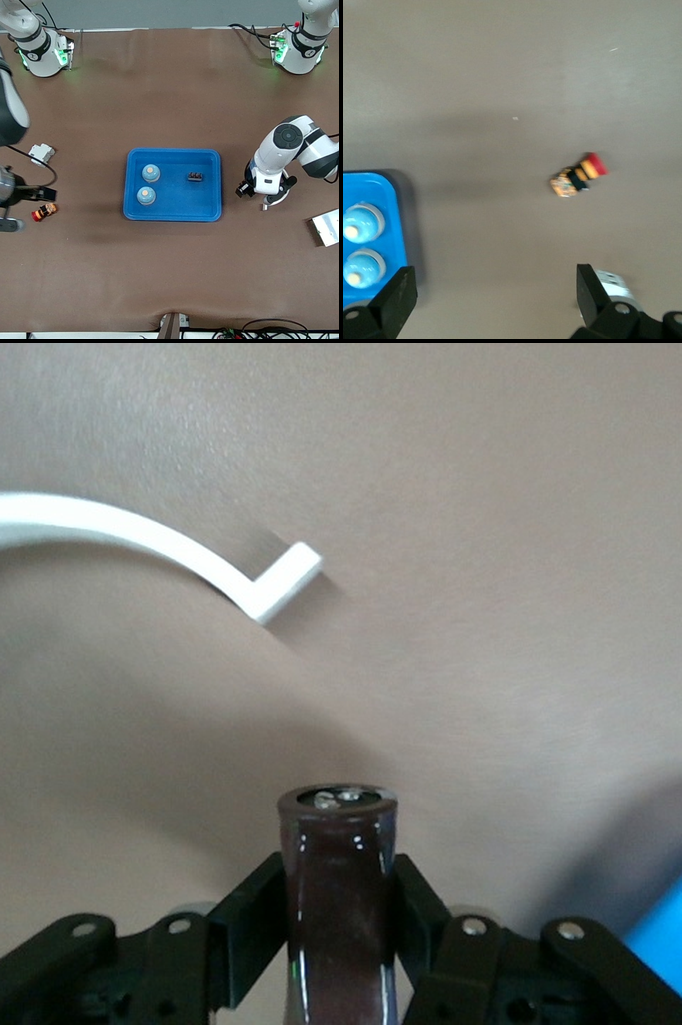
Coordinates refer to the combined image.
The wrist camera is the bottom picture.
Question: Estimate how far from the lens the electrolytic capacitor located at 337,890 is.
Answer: 12.5 centimetres

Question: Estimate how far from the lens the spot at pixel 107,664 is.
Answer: 17.6 centimetres

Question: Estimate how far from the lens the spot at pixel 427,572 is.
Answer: 17.7 centimetres

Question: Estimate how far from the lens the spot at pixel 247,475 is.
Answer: 17.1 centimetres

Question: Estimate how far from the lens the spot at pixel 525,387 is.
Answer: 17.2 centimetres

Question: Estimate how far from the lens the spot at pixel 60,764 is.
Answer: 17.9 centimetres

